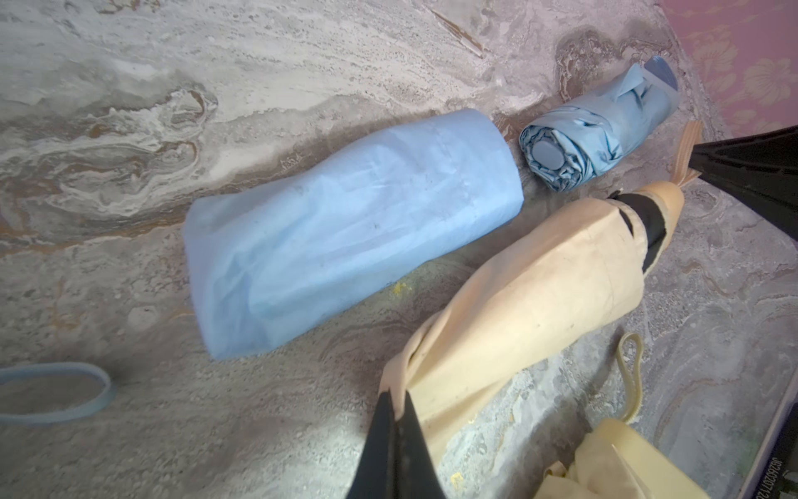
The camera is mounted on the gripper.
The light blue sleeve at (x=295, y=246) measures 5.7 centimetres across.
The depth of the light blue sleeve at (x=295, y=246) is 10.2 centimetres.
